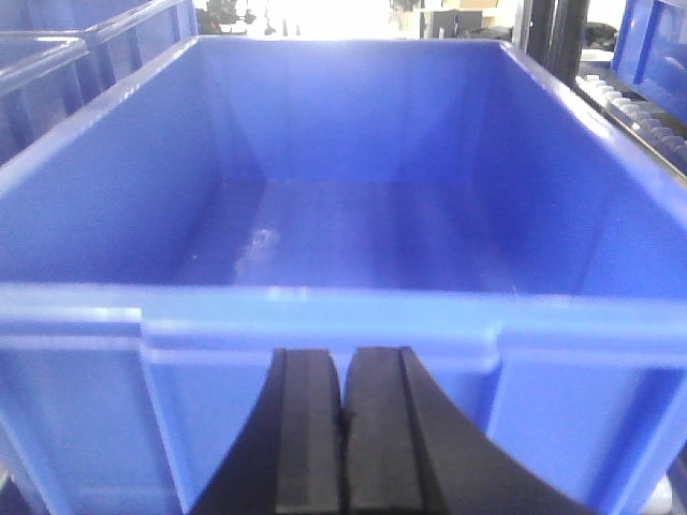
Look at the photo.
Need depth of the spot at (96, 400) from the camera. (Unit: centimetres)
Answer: 21.4 centimetres.
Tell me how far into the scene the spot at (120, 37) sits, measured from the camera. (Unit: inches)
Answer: 27.0 inches.
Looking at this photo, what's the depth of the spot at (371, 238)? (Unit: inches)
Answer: 21.4 inches.
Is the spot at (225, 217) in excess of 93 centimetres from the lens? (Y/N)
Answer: N.
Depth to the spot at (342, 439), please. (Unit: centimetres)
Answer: 8.0 centimetres.
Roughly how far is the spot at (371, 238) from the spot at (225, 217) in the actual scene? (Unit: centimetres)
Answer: 16.4 centimetres.
